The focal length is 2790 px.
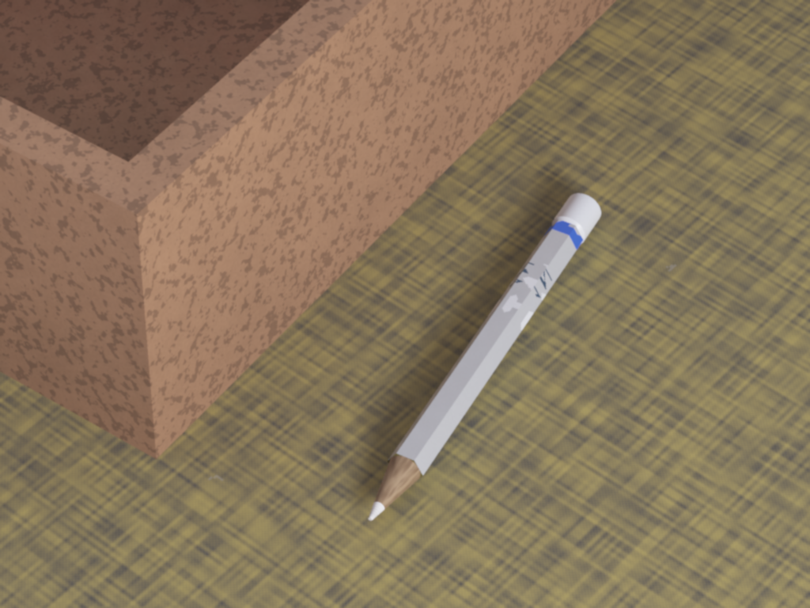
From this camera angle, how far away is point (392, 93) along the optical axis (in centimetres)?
63.2

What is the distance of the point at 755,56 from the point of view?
705 millimetres

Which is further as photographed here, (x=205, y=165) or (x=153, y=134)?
(x=153, y=134)

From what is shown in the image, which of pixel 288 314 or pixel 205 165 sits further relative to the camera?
pixel 288 314

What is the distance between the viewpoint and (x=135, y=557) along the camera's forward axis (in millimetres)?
591

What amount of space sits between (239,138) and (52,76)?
0.418ft

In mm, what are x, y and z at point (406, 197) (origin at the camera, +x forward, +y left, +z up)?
(662, 0, 25)

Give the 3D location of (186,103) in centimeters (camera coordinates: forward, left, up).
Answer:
(68.6, 5.4, 4.9)

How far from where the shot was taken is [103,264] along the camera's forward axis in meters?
0.575

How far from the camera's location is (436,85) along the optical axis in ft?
2.130

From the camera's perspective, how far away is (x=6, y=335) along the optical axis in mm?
616

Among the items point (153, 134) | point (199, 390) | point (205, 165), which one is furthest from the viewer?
point (153, 134)

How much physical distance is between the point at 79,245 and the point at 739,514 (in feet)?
0.502

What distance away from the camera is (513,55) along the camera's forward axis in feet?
2.230

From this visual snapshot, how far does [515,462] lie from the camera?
61.1 centimetres

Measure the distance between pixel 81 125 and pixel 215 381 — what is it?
9.4 cm

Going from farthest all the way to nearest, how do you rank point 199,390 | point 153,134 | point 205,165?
point 153,134 → point 199,390 → point 205,165

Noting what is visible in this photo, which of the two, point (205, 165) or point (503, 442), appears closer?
point (205, 165)

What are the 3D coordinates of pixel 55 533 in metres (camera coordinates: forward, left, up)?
(0.596, 0.075, -0.049)

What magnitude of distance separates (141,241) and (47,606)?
3.19 inches

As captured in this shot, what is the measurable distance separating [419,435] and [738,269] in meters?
0.096

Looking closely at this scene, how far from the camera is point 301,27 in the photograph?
0.596m

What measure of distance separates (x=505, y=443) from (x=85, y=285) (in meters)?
0.101
